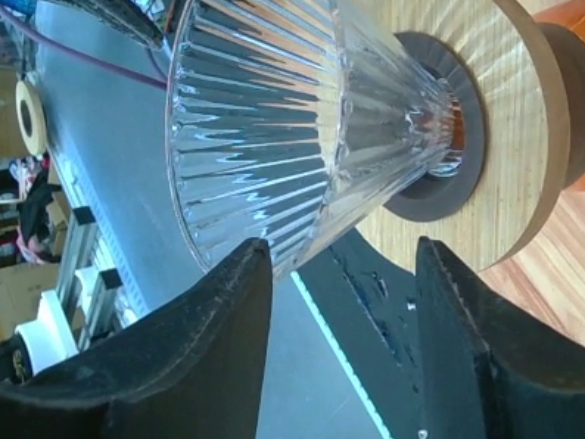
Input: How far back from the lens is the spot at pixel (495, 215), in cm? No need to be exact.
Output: The distance from the camera to the spot at pixel (495, 215) is 18 centimetres.
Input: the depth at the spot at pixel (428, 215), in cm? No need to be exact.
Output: The spot at pixel (428, 215) has a depth from the camera of 20 centimetres.
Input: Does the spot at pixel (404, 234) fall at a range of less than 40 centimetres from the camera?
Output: yes
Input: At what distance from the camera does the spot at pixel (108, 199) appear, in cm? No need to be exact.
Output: The spot at pixel (108, 199) appears at a camera distance of 89 centimetres.
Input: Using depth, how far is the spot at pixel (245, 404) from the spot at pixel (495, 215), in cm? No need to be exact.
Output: In the real scene, the spot at pixel (245, 404) and the spot at pixel (495, 215) are separated by 10 centimetres, point to point.
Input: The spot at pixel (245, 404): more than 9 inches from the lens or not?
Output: no
